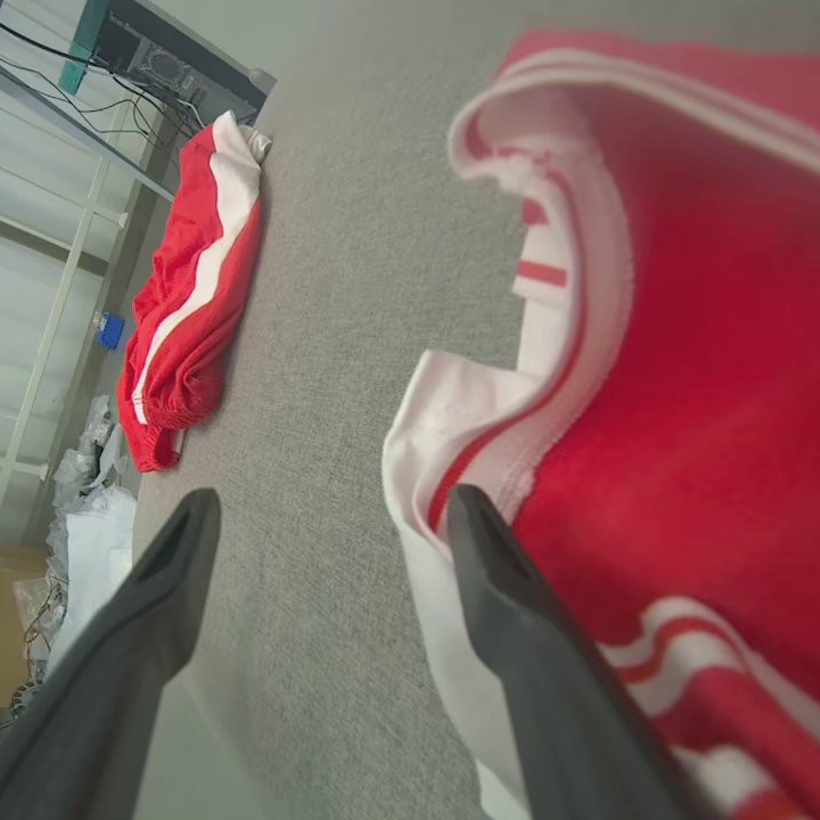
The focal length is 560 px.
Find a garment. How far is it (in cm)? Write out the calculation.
Position in the image: (179, 286)
Edges: (144, 470), (236, 122)
Size in the image = sqrt((236 - 144)**2 + (470 - 122)**2) = 360 px
Actual size ~ 24.6 cm
Distance from the camera = focal length * actual size / size in the image = 560 * 24.6 / 360 = 38.3 cm
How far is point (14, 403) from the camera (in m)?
2.575
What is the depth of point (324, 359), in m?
0.237
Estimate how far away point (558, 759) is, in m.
0.063
